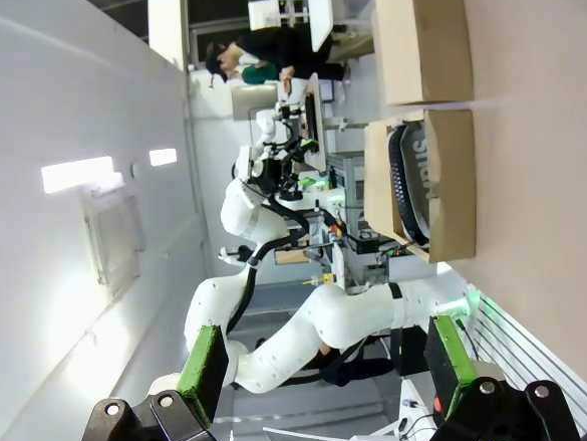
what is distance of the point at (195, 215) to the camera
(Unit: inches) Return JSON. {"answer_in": 228.5}
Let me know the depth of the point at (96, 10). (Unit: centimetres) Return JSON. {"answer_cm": 257.4}
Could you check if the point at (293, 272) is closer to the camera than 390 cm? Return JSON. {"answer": false}
